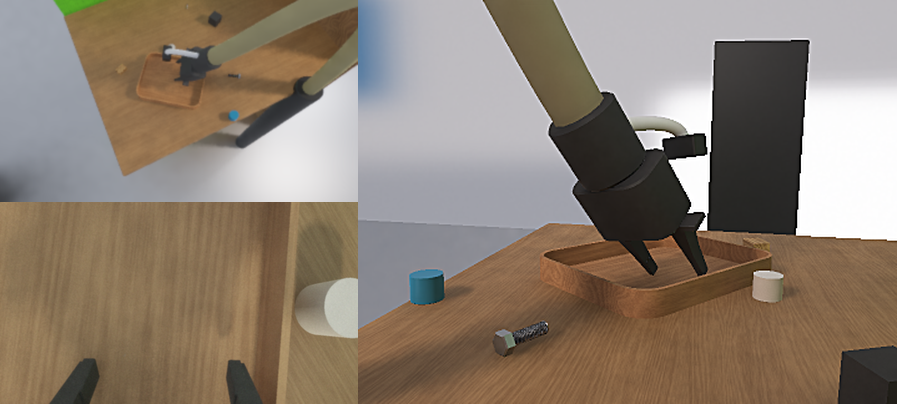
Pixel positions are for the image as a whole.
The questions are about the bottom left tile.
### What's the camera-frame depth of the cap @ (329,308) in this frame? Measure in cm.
11 cm.

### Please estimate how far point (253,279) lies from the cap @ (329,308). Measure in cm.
4 cm.

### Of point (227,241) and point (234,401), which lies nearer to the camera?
Point (234,401).

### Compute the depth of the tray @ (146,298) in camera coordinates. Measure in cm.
12 cm.

